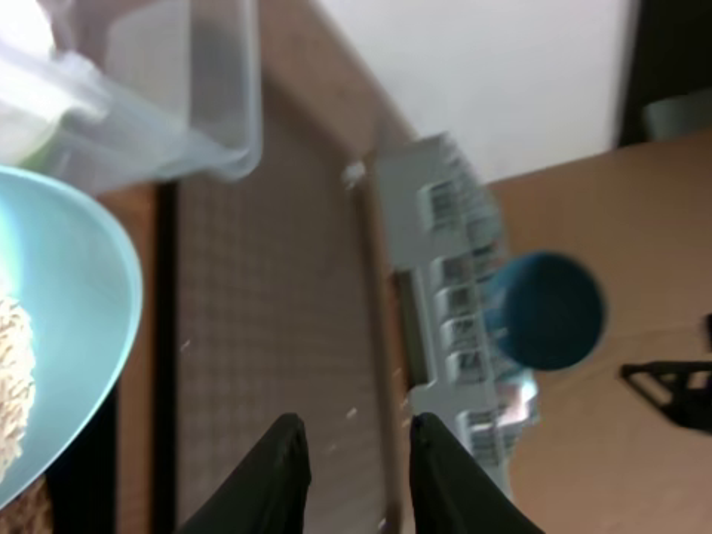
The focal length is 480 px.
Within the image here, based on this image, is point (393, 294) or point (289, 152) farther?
point (393, 294)

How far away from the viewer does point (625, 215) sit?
1.033 metres

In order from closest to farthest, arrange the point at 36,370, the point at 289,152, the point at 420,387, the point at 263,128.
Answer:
the point at 36,370
the point at 263,128
the point at 289,152
the point at 420,387

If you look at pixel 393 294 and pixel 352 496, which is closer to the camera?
pixel 352 496

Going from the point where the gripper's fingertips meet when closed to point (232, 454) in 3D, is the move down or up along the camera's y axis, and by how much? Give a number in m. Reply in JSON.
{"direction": "down", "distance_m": 0.079}

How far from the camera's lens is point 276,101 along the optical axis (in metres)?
0.432

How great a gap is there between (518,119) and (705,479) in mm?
781

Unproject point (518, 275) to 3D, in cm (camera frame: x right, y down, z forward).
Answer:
(27.8, 1.4, 82.4)

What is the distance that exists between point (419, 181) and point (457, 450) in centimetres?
57.0

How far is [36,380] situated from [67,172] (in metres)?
0.093

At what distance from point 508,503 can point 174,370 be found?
0.774ft

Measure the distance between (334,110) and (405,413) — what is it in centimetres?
36.4

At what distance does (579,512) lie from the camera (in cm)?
99.4

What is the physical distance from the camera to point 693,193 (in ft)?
3.218

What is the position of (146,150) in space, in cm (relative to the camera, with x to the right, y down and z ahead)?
(-8.4, -4.7, 19.3)

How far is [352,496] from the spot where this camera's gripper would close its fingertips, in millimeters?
356

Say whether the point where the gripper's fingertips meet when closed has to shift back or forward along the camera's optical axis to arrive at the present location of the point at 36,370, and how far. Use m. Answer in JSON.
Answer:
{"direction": "forward", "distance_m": 0.085}

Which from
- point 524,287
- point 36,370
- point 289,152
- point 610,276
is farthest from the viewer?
point 610,276

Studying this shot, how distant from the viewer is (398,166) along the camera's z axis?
637mm

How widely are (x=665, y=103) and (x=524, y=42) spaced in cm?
53.3

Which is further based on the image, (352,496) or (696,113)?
(696,113)

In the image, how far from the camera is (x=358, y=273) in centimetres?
52.5

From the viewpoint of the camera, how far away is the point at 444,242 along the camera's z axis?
605mm

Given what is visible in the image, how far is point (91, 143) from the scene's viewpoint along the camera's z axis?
7.80 inches

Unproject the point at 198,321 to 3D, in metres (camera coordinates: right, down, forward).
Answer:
(-0.094, 0.032, 0.287)

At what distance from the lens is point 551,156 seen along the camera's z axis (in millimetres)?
1072

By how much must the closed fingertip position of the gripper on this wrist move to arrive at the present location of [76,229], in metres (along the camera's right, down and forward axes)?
(-0.100, -0.047, 0.078)
